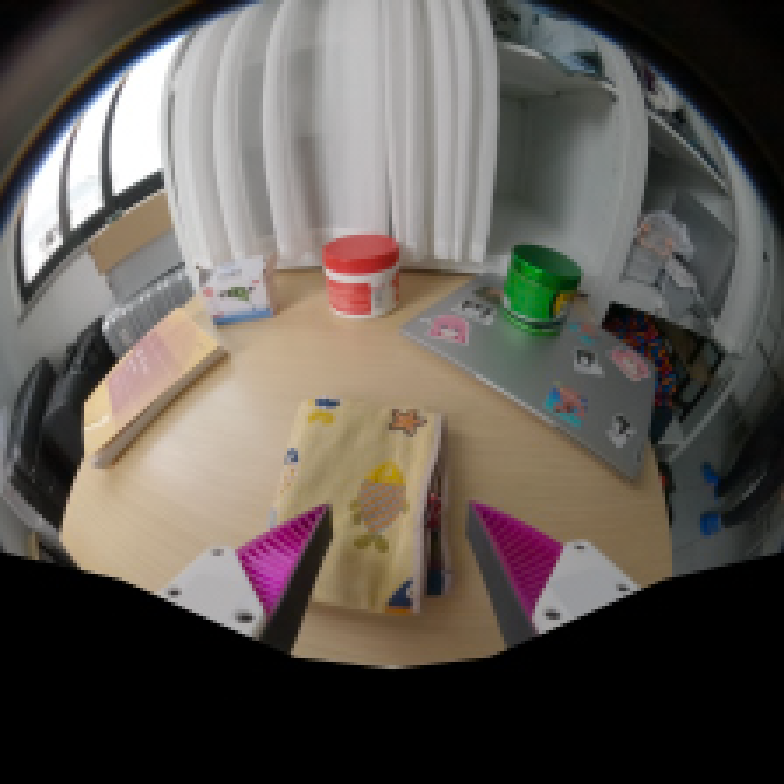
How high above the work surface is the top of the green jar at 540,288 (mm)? It reaches 102 millimetres.
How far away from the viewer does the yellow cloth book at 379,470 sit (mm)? Its depth is about 242 millimetres.
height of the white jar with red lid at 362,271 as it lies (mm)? It stands 89 millimetres high.
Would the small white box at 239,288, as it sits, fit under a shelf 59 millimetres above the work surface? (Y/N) N
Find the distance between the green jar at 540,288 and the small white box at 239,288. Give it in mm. Looks like 378 millimetres.
